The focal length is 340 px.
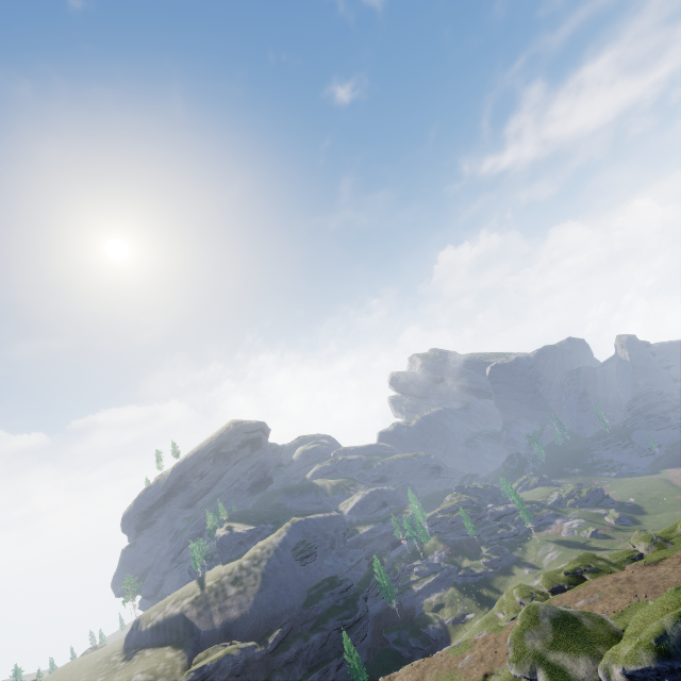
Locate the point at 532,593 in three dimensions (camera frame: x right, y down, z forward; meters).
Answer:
(26.95, 35.46, 47.78)

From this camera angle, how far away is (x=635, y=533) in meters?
52.7

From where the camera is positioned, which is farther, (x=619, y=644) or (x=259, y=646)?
(x=259, y=646)

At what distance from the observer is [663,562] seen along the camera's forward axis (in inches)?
1800

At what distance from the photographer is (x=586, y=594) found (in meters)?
43.0

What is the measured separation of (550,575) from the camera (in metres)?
48.7

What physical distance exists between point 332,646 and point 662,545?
71.0 meters

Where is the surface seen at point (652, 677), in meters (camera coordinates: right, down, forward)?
(21.47, 23.15, 23.41)

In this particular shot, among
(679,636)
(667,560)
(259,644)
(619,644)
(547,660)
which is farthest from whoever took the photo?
(259,644)

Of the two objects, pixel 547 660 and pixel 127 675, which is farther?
pixel 127 675

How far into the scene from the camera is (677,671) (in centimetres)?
2306

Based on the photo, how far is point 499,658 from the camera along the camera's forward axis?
128 feet

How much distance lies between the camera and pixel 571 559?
50188 millimetres

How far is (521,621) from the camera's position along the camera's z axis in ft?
103

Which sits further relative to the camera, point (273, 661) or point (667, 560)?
point (273, 661)

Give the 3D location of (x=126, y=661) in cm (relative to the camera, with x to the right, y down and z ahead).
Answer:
(-5006, 7490, 7950)

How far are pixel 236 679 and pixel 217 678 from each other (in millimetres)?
4175

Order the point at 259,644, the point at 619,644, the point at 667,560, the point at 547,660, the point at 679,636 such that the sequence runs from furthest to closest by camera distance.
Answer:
1. the point at 259,644
2. the point at 667,560
3. the point at 547,660
4. the point at 619,644
5. the point at 679,636

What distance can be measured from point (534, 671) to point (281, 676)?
67738 mm

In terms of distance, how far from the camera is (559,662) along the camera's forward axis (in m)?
27.6

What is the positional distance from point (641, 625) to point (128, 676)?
312 feet

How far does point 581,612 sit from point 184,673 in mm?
81361

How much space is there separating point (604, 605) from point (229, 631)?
77530mm
